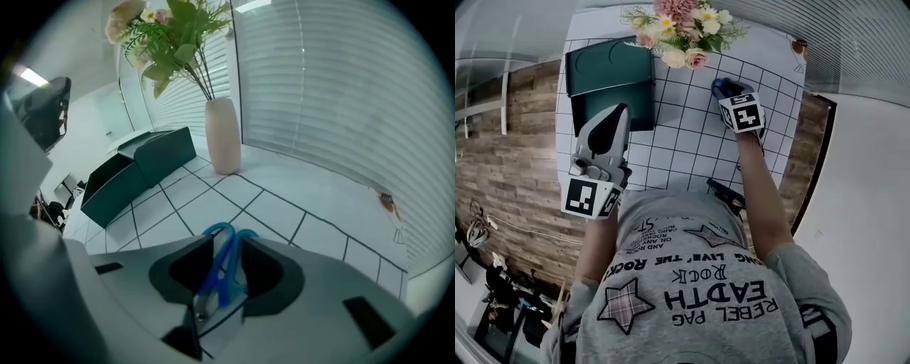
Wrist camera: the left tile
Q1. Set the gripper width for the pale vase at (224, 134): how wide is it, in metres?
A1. 0.057 m

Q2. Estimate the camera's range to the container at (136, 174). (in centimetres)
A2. 16.1 cm

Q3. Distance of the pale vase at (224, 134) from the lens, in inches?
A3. 6.2 in

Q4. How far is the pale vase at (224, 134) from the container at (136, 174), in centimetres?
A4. 17.4 cm

